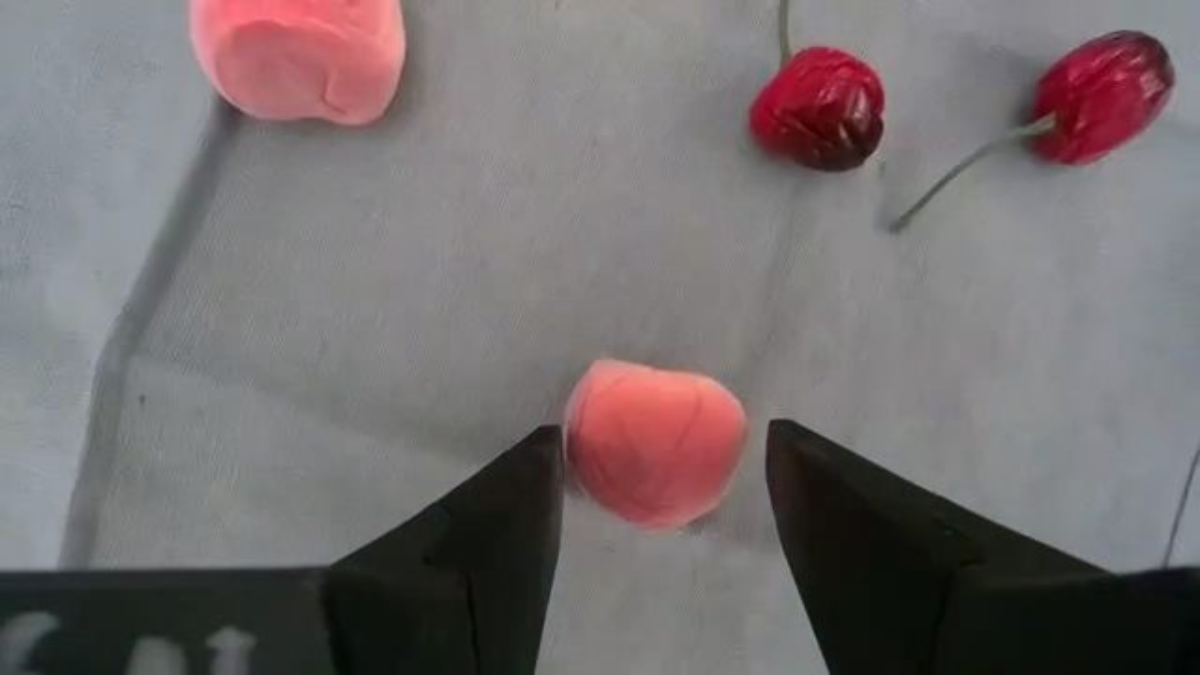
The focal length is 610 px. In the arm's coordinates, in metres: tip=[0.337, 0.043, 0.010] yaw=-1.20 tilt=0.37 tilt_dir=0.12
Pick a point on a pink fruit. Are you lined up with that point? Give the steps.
Pink fruit: at (653, 441)
Going straight down, the gripper lands at: (662, 450)
Error right in the image: about -0.002 m
Error up in the image: about 0.002 m
Image right, in the arm's axes = (cos(yaw), sin(yaw)) = (cos(-1.20), sin(-1.20)) = (0.362, -0.932)
Image up, in the arm's axes = (-sin(yaw), cos(yaw)) = (0.932, 0.362)
Move = error right * image right + error up * image up = -0.002 * (0.362, -0.932) + 0.002 * (0.932, 0.362) = (0.001, 0.003) m
Goal = tip + move = (0.337, 0.043) + (0.001, 0.003) = (0.338, 0.046) m
Length of the move = sqrt(0.001^2 + 0.003^2) = 0.003 m
Lined up (within 0.02 m)? 0.003 < 0.02, so yes
